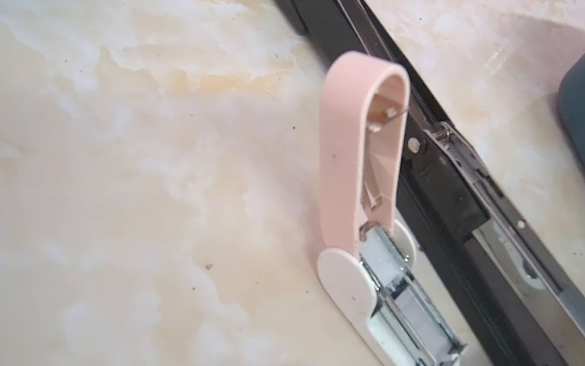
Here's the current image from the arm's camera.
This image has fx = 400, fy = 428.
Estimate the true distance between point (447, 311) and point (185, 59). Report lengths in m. The Euclidean distance from point (447, 311) to point (185, 59) measures 0.149 metres.
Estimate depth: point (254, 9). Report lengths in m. In this image, the depth of point (254, 9) is roughly 0.212 metres.
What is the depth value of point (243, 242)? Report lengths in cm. Point (243, 242) has a depth from the camera of 14.7 centimetres.
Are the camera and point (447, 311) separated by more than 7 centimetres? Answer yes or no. Yes.
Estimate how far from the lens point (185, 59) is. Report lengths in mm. The distance from the camera to point (185, 59) is 182 millimetres.
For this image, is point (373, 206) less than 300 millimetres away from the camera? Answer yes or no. Yes.
